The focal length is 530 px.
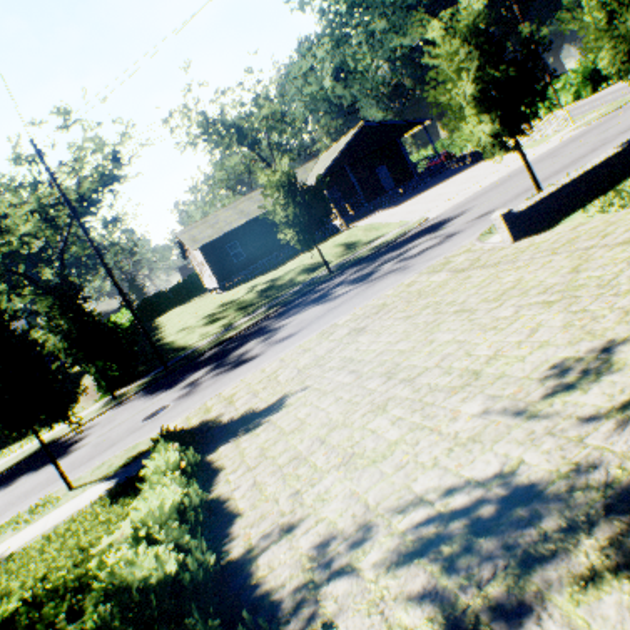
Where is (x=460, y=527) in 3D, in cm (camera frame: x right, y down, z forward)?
(108, 159, 414)

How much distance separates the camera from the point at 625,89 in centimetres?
3984

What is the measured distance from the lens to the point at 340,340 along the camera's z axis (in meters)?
14.7

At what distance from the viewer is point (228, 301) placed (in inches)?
1403

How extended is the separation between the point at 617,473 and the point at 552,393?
1601 mm

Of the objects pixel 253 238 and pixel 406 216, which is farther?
pixel 253 238

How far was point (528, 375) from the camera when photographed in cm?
607

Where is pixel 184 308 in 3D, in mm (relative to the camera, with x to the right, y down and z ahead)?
(-13351, -738, 53958)

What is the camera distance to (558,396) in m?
5.23

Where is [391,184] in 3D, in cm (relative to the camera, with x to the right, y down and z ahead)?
(680, -1171, 4767)

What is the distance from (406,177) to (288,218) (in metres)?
25.3

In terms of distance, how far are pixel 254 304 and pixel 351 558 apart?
1077 inches

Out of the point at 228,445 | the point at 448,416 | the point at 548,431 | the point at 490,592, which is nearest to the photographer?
the point at 490,592

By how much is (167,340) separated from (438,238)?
18880mm

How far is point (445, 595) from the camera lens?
141 inches

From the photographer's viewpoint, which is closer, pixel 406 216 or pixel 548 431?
pixel 548 431

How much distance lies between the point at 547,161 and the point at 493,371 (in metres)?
23.1

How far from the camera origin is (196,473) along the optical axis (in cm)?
898

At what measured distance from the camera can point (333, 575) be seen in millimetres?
4433

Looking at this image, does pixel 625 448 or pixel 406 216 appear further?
pixel 406 216

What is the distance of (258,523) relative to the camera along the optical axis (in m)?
6.23

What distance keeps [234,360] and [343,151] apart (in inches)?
1027

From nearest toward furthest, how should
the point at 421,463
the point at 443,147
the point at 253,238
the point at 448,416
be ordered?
1. the point at 421,463
2. the point at 448,416
3. the point at 253,238
4. the point at 443,147
